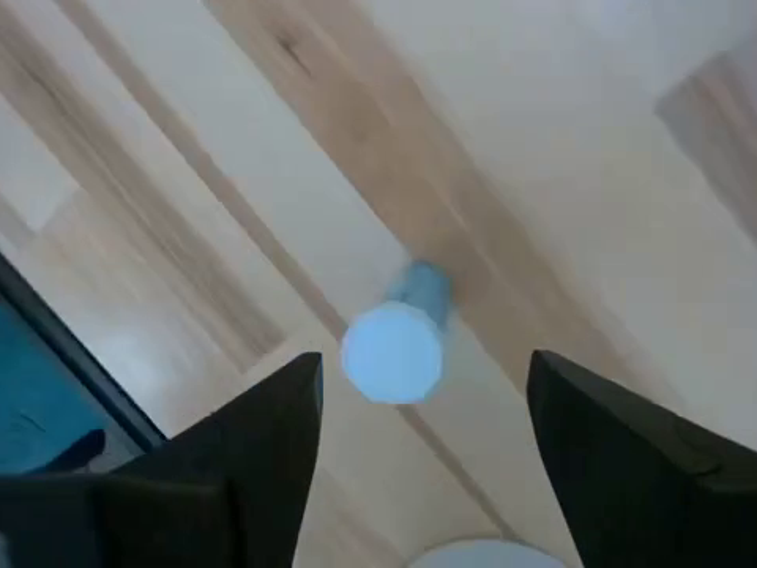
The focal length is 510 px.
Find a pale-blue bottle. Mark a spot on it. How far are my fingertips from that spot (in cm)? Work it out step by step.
Where the fingertips would meet: pixel (427, 374), depth ≈ 10.9 cm
Pale-blue bottle: pixel (393, 349), depth ≈ 13.4 cm
Ahead = object depth - fingertip depth = 13.4 - 10.9 = 2.5 cm
Right of the fingertips ≈ -0.6 cm
Down from the fingertips ≈ -0.2 cm
Total distance = √(ahead² + right² + down²) = √(2.5² + (-0.6)² + (-0.2)²) = 2.6 cm
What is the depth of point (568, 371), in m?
0.093
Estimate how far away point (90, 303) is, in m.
0.228
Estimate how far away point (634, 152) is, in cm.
16.3
